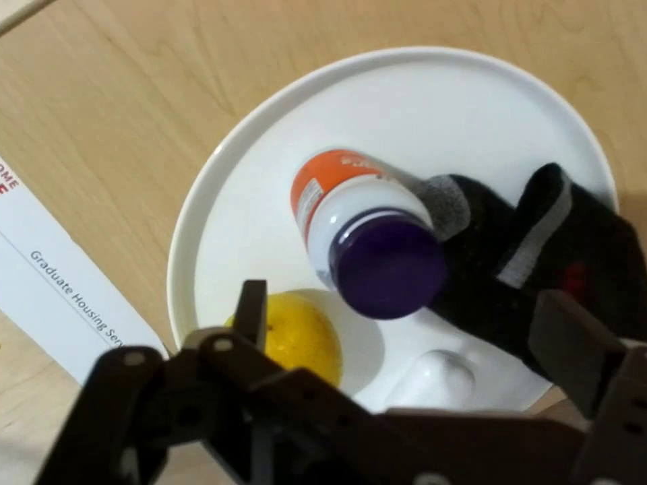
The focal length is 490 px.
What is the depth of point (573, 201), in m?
0.259
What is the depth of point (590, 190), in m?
0.275
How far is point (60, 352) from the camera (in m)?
0.328
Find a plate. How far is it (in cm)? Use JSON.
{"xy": [436, 108], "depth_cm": 26.0}
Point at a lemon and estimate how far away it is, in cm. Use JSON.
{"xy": [301, 342], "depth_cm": 24.1}
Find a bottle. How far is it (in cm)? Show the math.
Pixel: (364, 221)
Opposite edges: (308, 253), (427, 211)
Span in the image = sqrt((427 - 308)**2 + (253 - 211)**2) = 126 px
Actual span ~ 4.9 cm
Distance from the camera = focal length * actual span / span in the image = 490 * 4.9 / 126 = 19.1 cm
